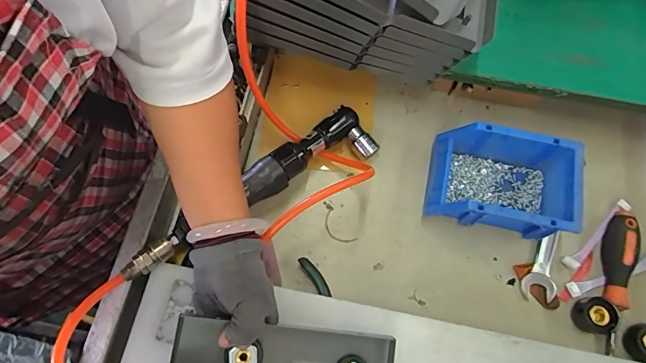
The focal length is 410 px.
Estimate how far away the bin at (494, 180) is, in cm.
47.2
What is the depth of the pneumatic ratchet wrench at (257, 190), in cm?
45.4
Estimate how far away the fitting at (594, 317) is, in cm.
44.2
